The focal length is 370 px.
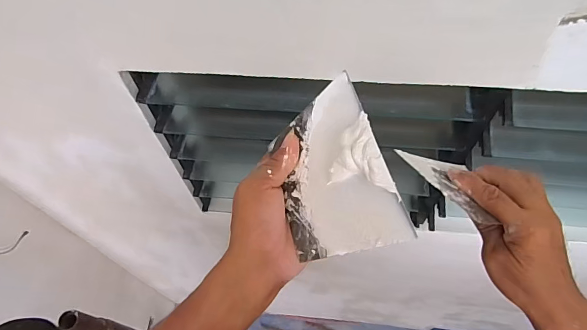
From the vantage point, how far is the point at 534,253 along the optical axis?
30.8cm

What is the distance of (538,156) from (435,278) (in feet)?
4.71

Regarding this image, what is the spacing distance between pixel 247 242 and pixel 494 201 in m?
0.22

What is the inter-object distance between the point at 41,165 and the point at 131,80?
539mm

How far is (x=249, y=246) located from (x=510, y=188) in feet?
0.80

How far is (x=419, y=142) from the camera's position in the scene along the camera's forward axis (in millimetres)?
834

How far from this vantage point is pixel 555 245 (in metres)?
0.31

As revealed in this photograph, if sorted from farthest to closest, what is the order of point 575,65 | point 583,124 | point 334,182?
point 583,124 → point 575,65 → point 334,182

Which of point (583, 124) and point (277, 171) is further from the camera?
point (583, 124)

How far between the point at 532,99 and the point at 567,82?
8.0 cm

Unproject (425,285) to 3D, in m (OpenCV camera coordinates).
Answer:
(0.698, 0.638, 1.953)

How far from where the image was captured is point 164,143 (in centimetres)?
79.2

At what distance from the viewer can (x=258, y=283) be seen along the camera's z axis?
299 millimetres

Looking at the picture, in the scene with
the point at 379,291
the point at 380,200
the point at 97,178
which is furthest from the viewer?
the point at 379,291

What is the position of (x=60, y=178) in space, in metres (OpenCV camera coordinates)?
(-0.643, 0.036, 1.022)

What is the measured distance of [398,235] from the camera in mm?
249

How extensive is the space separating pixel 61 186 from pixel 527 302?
3.716ft

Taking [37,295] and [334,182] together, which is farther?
[37,295]

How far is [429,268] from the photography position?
1.93 meters

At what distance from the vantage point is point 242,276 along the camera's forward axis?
0.29 m

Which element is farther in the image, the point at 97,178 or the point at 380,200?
the point at 97,178

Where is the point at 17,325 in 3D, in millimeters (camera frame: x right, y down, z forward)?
(-298, 174, 400)

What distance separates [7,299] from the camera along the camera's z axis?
111.2 centimetres
